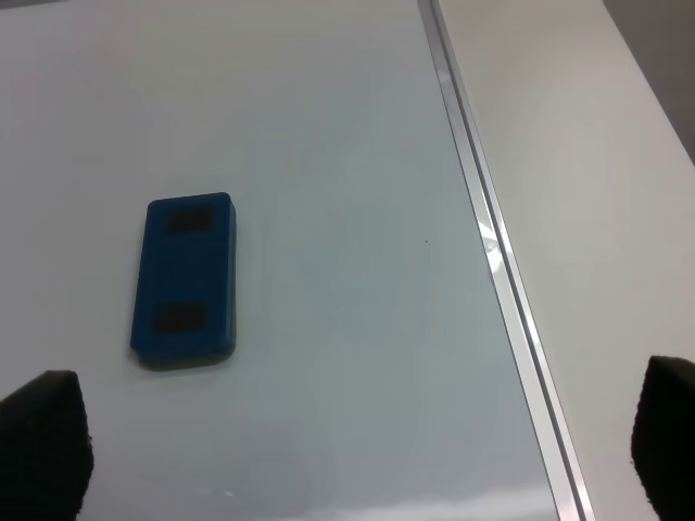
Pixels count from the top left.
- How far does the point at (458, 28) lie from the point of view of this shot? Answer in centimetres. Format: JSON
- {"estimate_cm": 57.6}
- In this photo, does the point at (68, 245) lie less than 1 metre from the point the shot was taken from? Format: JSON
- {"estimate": true}
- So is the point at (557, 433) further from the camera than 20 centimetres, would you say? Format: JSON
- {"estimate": true}
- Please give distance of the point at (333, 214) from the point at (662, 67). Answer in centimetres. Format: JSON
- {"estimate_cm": 33.3}
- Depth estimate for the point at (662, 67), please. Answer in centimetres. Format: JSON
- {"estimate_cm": 57.5}
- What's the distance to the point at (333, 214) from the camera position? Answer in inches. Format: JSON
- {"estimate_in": 17.9}
